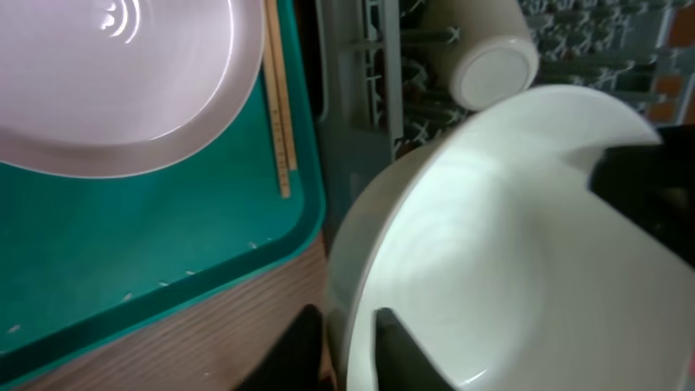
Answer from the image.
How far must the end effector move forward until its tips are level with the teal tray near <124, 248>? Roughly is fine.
roughly 13 cm
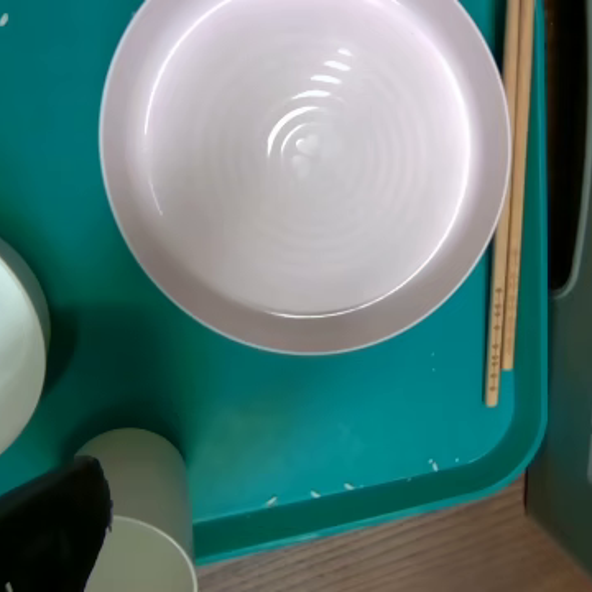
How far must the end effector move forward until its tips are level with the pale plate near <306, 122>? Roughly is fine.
roughly 19 cm
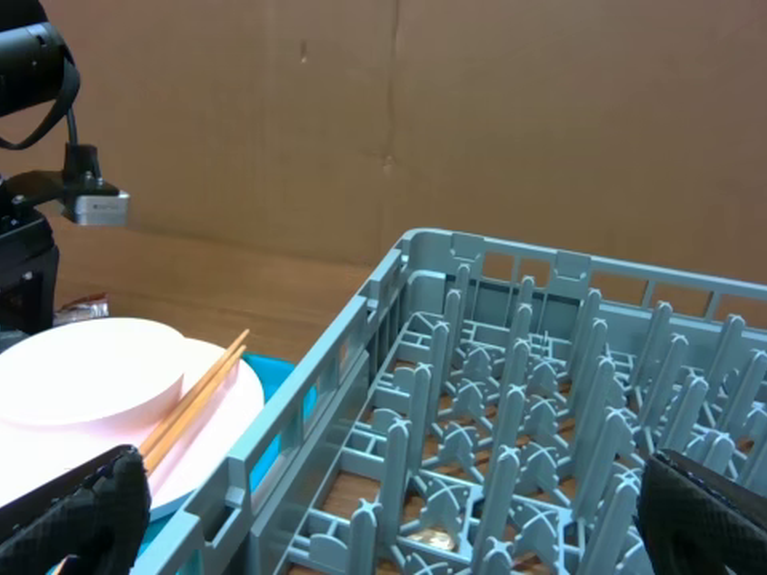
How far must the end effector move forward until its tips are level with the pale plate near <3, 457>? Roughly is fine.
roughly 16 cm
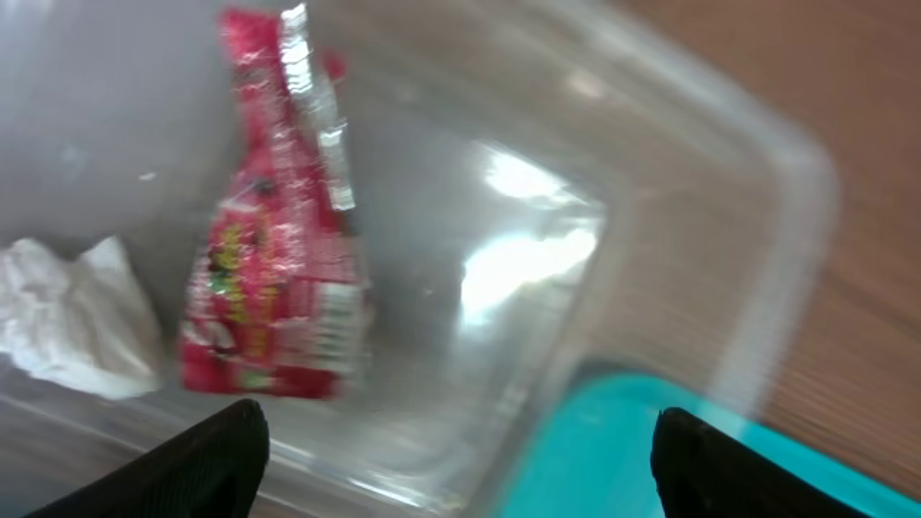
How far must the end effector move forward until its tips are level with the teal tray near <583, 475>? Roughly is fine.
roughly 9 cm
